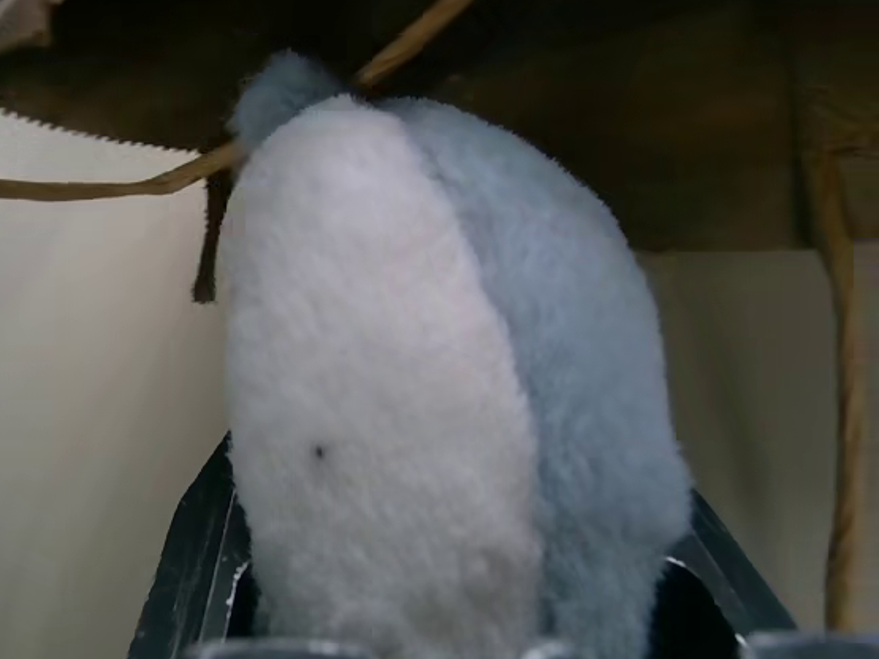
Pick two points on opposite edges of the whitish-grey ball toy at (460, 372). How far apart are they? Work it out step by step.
Actual size: about 4.4 cm
Opposite edges: (227, 372), (665, 372)
Size in pixels = 665 - 227 = 438 px
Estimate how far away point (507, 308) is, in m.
0.06
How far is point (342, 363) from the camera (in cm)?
5.6
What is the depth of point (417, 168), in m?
0.06
